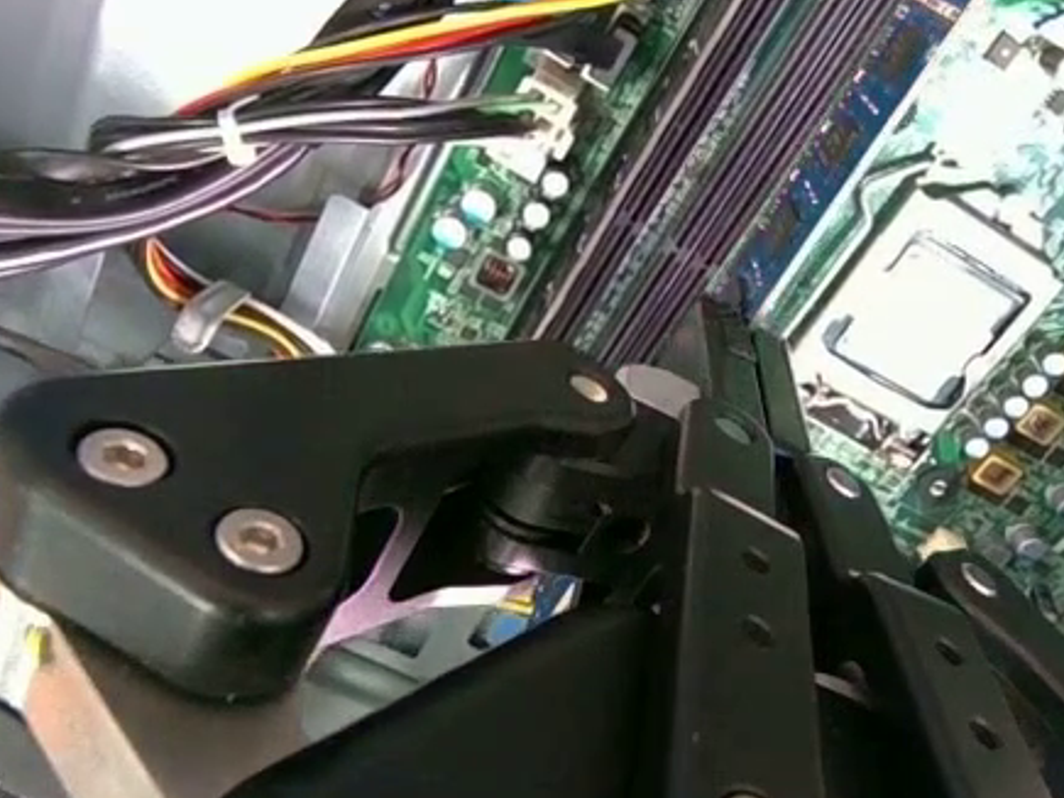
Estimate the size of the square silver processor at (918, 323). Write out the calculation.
Actual span ≈ 5.4 cm
Edge pixels: (857, 402), (993, 226)
Span in the image = sqrt((993 - 857)^2 + (402 - 226)^2) = 222 px
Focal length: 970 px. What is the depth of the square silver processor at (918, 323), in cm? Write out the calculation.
Distance from the camera = focal length * actual span / span in the image = 970 * 5.4 / 222 = 23.6 cm
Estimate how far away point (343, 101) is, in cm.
16.8
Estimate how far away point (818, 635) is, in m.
0.10
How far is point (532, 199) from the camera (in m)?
0.22
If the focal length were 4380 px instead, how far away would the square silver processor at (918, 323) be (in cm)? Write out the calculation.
Distance from the camera = focal length * actual span / span in the image = 4380 * 5.4 / 222 = 106.5 cm
